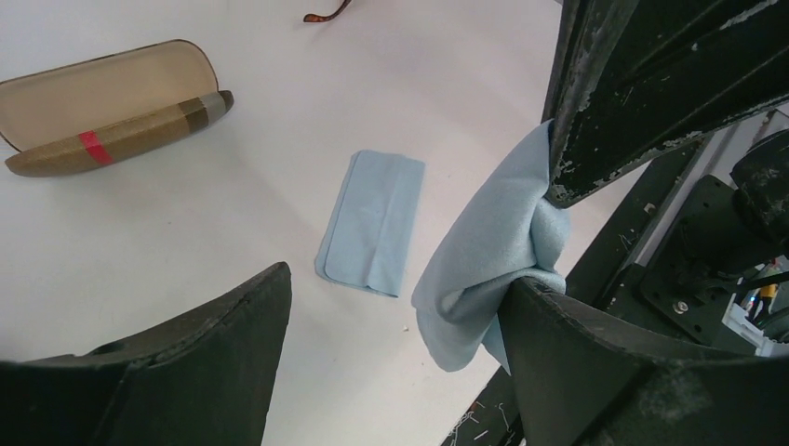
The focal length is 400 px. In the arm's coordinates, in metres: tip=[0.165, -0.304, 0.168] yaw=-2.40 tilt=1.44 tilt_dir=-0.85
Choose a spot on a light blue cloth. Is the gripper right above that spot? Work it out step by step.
Light blue cloth: pixel (502, 243)
Going straight down, the gripper lands at: (353, 367)
Offset right in the image ≈ 0.026 m
Offset up in the image ≈ -0.007 m, after correcting for the viewing angle (in raw pixels, the point is above the landing spot)
Image right, in the arm's axes = (cos(yaw), sin(yaw)) = (cos(-2.40), sin(-2.40)) = (-0.737, -0.675)
Image up, in the arm's axes = (-sin(yaw), cos(yaw)) = (0.675, -0.737)
Move = offset right × image right + offset up × image up = 0.026 × (-0.737, -0.675) + (-0.007) × (0.675, -0.737) = (-0.024, -0.012) m
New position = tip + move = (0.165, -0.304) + (-0.024, -0.012) = (0.141, -0.316) m
Distance to move = √((-0.024)² + (-0.012)²) = 0.027 m
Lined up (within 0.02 m)? 0.027 ≥ 0.02, so no
